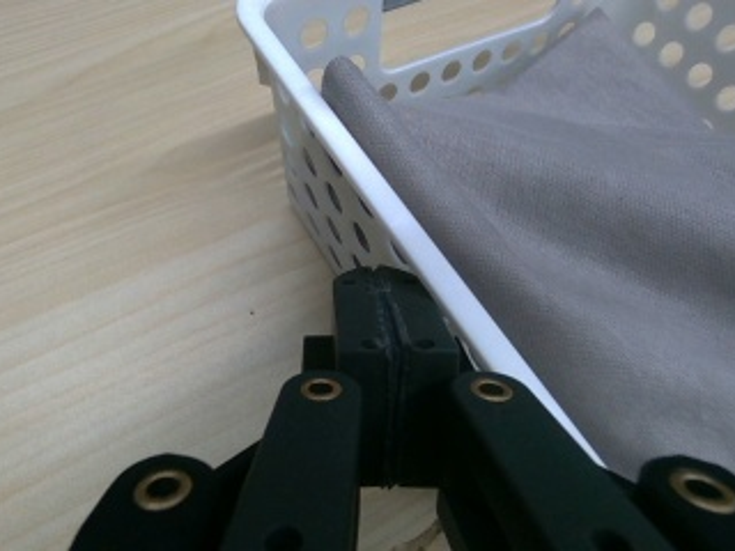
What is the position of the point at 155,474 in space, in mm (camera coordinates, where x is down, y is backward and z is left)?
(24, -58, 26)

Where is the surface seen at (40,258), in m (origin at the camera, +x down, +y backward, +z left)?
(-0.006, -0.165, 0.114)

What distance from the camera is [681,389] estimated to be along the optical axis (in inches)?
5.90

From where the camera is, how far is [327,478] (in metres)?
0.055

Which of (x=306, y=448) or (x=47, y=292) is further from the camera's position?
(x=47, y=292)

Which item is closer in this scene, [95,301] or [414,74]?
[95,301]

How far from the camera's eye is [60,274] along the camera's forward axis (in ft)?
0.533

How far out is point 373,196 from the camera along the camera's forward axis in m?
0.094

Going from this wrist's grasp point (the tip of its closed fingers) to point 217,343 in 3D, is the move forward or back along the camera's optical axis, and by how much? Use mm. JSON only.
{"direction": "forward", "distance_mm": 42}

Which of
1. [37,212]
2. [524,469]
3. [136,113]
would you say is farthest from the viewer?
[136,113]

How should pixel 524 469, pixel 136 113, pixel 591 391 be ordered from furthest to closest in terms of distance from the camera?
1. pixel 136 113
2. pixel 591 391
3. pixel 524 469

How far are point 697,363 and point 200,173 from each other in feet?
0.601

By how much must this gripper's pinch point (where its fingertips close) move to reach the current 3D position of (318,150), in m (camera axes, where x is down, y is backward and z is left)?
(-0.037, -0.003, 0.013)

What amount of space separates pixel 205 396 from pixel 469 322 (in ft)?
0.308

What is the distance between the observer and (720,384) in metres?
0.161

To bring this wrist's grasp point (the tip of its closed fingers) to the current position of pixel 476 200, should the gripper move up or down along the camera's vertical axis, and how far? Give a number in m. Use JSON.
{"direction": "up", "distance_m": 0.035}

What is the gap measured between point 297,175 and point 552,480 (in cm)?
12.3

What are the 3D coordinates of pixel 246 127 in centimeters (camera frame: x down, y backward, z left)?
(-6.1, -20.4, 5.0)

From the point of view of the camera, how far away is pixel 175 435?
0.141 m

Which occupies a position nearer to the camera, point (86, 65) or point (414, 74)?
point (414, 74)

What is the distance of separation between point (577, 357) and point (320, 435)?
4.38 inches

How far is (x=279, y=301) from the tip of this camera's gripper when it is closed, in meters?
0.060

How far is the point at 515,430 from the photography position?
0.065m

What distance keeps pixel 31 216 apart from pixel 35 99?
2.50 inches

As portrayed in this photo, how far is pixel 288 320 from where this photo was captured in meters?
0.162

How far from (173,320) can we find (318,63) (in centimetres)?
9.8

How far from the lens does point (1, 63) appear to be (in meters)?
0.211
